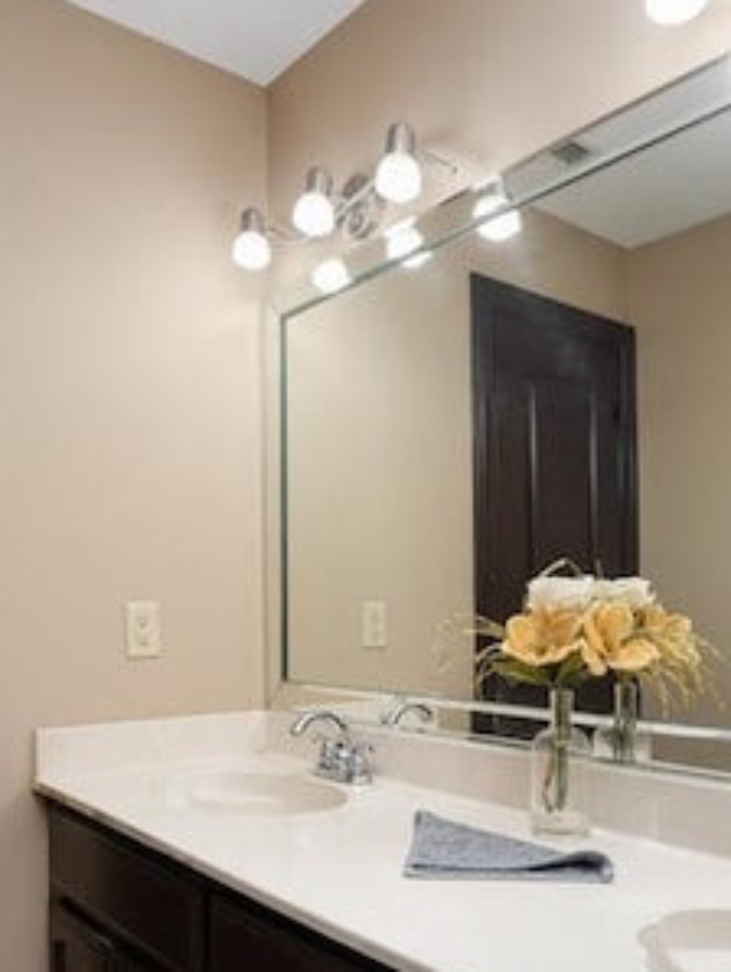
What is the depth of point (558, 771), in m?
1.32
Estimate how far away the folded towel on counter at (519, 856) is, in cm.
116.8
